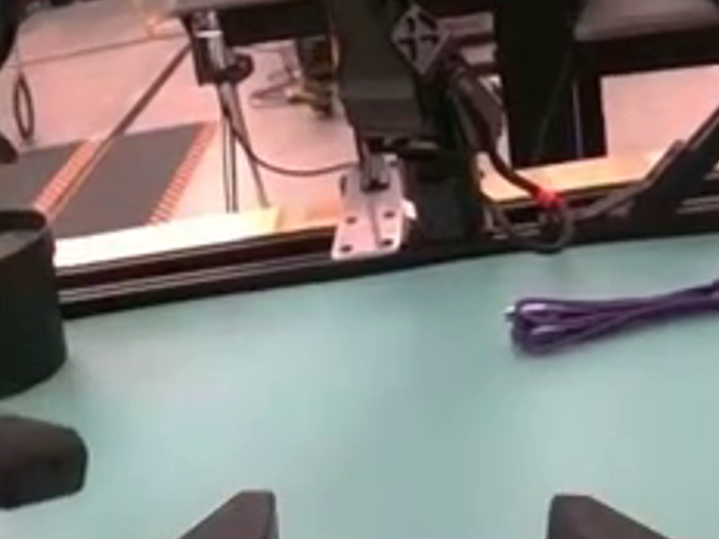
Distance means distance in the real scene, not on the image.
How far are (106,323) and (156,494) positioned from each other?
0.775ft

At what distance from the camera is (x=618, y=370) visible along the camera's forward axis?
566 millimetres

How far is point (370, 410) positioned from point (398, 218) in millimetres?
226

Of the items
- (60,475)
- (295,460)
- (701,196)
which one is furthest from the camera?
(701,196)

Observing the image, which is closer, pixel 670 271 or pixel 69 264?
pixel 670 271

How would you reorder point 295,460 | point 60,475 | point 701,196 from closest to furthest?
1. point 60,475
2. point 295,460
3. point 701,196

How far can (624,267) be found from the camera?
2.223 feet

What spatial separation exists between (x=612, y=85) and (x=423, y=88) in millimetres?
495

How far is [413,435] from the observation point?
54.5cm

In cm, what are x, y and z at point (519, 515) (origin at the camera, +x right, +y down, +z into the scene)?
(7.5, 11.7, 47.1)

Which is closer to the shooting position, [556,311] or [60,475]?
[60,475]

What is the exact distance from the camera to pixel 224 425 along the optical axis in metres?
0.588

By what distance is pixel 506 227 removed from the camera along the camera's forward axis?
0.728m

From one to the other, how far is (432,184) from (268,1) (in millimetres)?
463

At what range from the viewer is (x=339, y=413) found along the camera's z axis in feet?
1.894

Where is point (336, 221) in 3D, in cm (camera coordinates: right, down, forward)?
(-2.0, -3.7, 81.0)

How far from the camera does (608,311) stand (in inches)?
24.02

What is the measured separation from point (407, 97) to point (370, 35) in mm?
49

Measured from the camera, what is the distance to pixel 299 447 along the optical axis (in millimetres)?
555

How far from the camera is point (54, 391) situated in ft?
2.175

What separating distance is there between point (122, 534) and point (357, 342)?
0.677ft

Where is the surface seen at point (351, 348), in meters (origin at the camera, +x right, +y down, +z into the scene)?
(-0.006, 0.052, 0.643)

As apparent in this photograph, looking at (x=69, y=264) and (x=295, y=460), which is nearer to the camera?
(x=295, y=460)
